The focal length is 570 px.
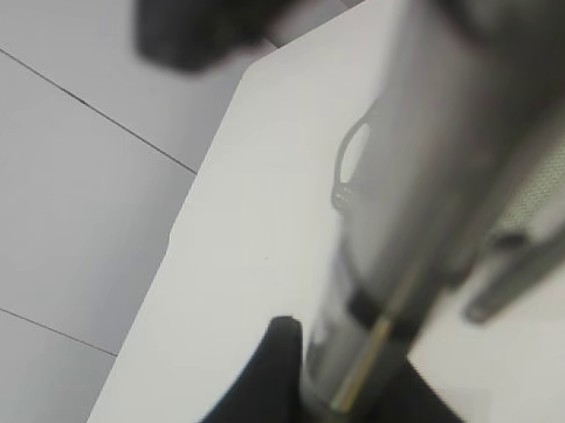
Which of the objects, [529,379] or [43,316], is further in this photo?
[43,316]

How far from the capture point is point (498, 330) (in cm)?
43.7

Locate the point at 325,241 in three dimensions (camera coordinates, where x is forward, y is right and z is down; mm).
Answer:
(666, 50, 35)

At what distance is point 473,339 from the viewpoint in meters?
0.451

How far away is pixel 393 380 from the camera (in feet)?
0.297

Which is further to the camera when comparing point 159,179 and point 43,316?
point 159,179

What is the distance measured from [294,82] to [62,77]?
38.1 centimetres

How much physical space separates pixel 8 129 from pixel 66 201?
137mm

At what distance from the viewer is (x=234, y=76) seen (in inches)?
47.02

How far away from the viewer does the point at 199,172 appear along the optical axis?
3.542ft

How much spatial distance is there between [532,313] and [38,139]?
0.796 metres

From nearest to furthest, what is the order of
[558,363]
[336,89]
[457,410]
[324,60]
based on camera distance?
1. [558,363]
2. [457,410]
3. [336,89]
4. [324,60]

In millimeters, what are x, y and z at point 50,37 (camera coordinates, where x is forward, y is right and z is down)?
(973, -378, -285)

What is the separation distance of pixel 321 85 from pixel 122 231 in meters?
0.423

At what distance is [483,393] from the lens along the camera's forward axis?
1.380ft

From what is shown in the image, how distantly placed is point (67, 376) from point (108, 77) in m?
0.502

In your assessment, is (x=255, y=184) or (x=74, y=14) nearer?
(x=255, y=184)

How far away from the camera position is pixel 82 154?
0.982m

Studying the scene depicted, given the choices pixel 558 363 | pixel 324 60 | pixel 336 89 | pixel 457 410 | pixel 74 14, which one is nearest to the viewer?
pixel 558 363

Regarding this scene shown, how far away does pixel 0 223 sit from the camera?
2.941 ft

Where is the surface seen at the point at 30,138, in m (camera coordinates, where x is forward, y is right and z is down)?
(0.936, -0.394, -0.115)

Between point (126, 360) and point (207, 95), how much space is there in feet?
1.734

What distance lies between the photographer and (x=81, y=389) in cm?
94.1
